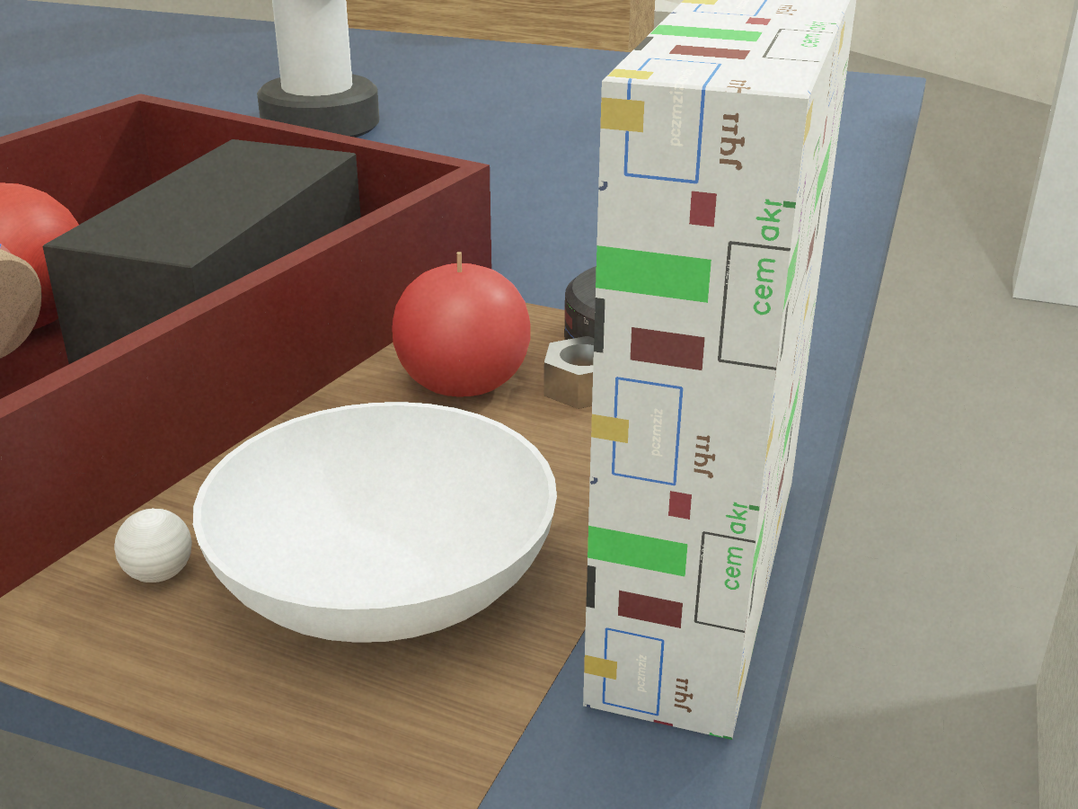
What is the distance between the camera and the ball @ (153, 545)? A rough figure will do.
0.47 metres.
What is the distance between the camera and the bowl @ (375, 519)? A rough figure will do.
0.52 metres.
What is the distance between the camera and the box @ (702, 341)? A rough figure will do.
0.34 metres.
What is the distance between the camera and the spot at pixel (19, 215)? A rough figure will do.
0.64 metres.
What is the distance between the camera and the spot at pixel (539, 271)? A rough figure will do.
0.77 metres.
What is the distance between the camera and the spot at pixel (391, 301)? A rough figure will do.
0.67 metres.
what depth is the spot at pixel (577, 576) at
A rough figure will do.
0.49 metres.
